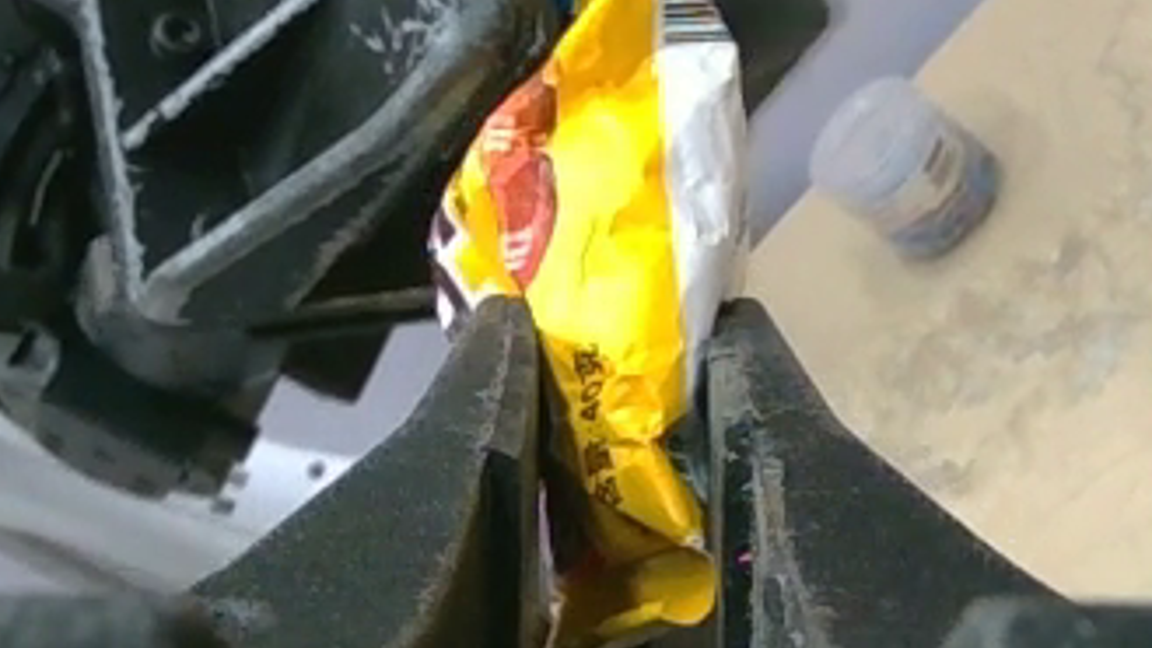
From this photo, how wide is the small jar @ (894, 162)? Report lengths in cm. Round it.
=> 7 cm
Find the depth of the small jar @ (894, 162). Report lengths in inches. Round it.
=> 24 in
